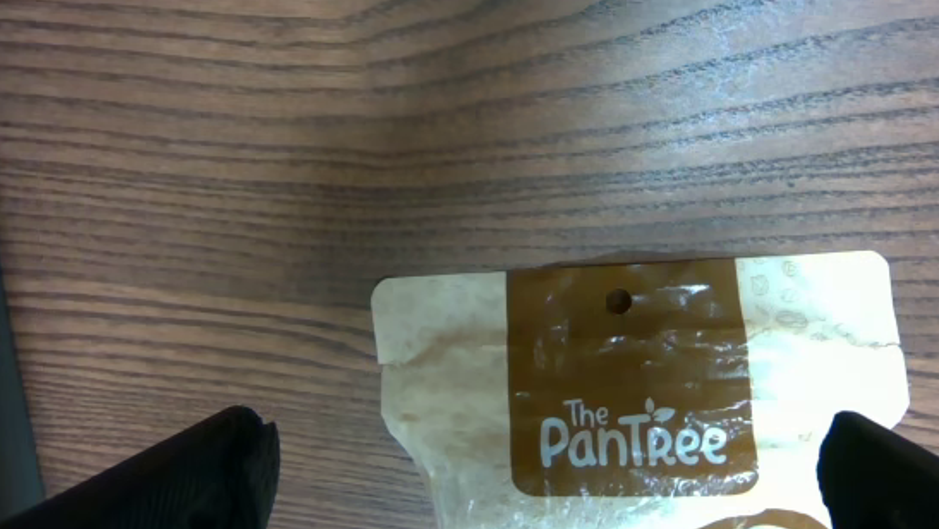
Relative to the jaws, the side-to-side position of the packet at pixel column 617, row 395 is 26 mm right.
In the pointing direction, the distance still to close between the jaws and the packet at pixel column 617, row 395 is 55 mm.
